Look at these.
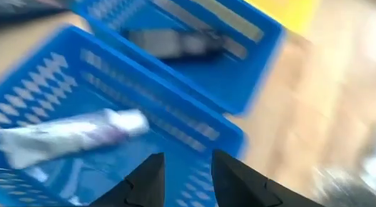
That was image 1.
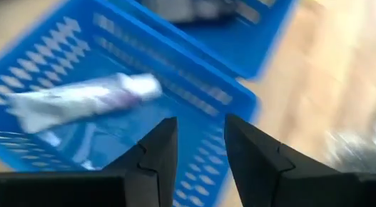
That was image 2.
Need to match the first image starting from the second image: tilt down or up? Up.
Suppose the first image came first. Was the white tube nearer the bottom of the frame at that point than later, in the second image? Yes.
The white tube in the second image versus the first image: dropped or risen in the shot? Risen.
